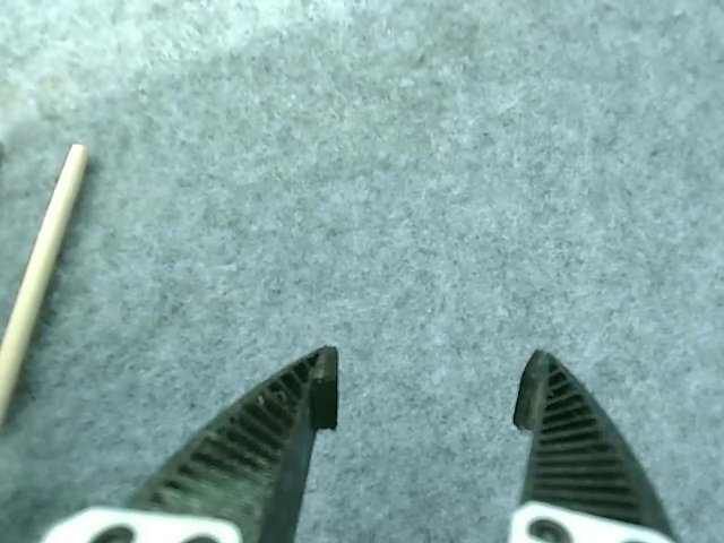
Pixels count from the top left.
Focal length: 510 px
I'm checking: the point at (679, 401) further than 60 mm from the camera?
yes
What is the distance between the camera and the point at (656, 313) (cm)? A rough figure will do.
16 cm
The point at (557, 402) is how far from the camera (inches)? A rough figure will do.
4 in
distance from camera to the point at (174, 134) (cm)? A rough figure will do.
15 cm
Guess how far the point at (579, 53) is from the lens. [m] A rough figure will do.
0.18 m
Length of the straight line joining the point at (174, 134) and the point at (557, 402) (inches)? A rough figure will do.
5 in
